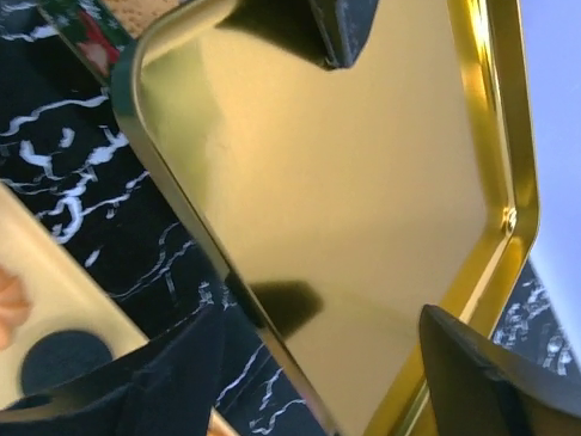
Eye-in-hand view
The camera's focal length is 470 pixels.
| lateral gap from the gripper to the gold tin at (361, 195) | Right: 1.4 centimetres |
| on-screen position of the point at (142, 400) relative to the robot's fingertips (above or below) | Below |
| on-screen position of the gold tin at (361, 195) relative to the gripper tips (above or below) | Above |
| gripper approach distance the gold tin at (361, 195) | 3.9 centimetres |
